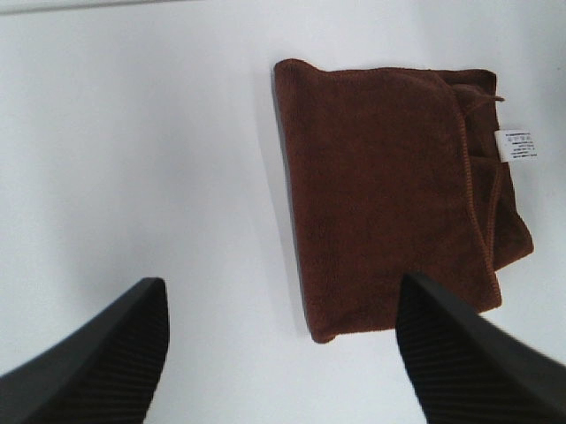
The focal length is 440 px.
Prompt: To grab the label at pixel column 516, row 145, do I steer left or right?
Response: Hmm, right.

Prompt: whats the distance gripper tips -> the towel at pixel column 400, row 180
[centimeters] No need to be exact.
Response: 21 centimeters, roughly.

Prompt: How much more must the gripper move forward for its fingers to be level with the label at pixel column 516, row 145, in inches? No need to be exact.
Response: The label at pixel column 516, row 145 is 9 inches ahead.

